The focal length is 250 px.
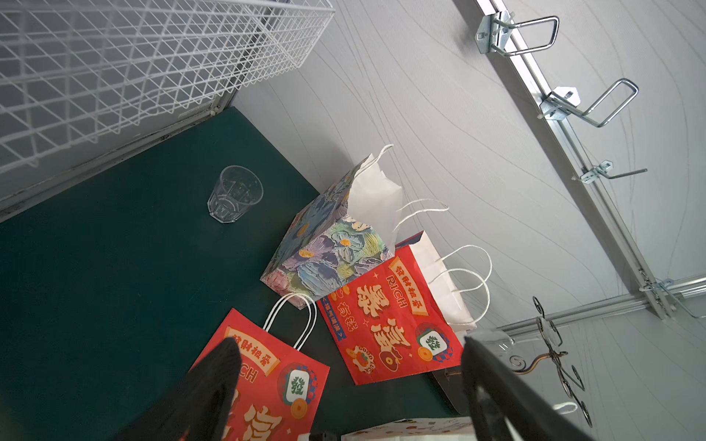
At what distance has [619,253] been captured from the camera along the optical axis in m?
0.662

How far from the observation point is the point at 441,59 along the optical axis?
1.727 feet

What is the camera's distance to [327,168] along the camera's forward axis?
739 mm

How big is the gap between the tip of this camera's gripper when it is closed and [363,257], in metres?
0.302

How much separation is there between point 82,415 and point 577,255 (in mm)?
1052

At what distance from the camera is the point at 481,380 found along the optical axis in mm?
81

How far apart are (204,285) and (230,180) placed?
0.624 ft

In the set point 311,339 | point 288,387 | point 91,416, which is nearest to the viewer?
point 91,416

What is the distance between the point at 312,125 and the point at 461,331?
569mm

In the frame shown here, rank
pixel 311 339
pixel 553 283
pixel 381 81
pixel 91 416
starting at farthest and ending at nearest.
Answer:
pixel 553 283
pixel 381 81
pixel 311 339
pixel 91 416

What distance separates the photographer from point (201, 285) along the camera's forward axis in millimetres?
421

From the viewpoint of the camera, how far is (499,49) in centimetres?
43.7

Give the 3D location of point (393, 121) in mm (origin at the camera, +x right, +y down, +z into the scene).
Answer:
(113, -215, 621)

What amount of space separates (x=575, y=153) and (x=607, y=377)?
2.028 feet

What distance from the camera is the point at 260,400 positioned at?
0.402 metres

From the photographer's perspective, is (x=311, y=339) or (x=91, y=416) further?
(x=311, y=339)

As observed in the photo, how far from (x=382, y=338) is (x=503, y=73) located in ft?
1.857

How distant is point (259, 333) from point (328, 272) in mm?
166

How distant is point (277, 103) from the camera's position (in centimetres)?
66.5

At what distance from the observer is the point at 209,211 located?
0.492 m

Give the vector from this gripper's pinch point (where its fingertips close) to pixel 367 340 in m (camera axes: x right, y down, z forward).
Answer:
(0.038, 0.197, 0.416)

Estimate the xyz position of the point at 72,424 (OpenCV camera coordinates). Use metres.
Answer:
(-0.302, 0.217, 0.270)

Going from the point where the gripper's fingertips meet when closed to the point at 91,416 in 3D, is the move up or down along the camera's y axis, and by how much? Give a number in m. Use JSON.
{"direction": "down", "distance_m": 0.166}

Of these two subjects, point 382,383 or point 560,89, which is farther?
point 382,383

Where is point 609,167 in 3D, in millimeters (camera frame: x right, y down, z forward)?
(541, -89, 512)

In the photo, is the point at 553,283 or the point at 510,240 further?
the point at 553,283

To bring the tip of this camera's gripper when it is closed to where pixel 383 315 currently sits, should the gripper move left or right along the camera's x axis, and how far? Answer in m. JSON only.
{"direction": "right", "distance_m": 0.067}
